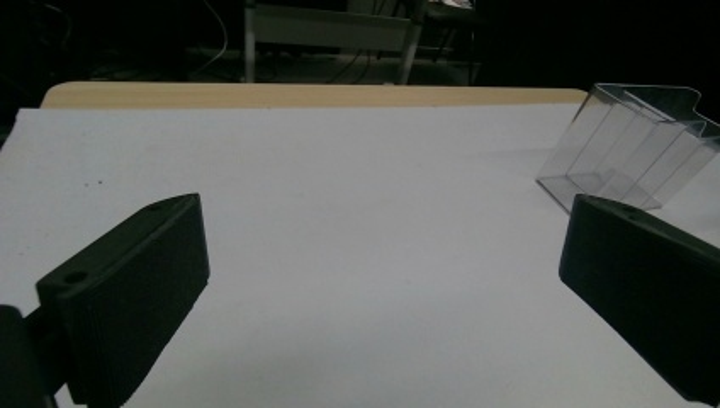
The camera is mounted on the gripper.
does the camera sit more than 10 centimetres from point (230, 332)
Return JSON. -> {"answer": true}
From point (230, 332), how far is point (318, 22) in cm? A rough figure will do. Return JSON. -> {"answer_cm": 164}
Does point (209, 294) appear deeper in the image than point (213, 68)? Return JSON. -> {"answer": false}
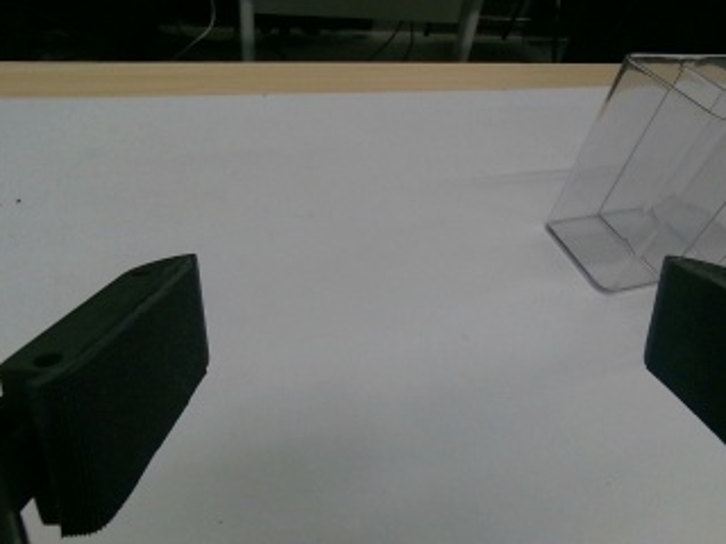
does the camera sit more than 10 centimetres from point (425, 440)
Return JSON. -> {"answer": true}
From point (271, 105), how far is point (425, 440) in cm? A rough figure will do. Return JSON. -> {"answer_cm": 26}
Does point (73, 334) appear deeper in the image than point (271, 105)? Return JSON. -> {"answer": false}
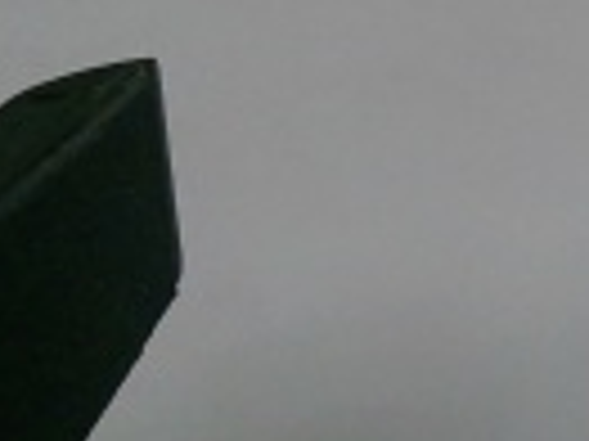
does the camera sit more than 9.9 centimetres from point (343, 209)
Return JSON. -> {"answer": true}
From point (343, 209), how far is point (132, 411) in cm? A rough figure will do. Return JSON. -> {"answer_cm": 6}
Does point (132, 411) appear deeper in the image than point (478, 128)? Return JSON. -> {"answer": false}
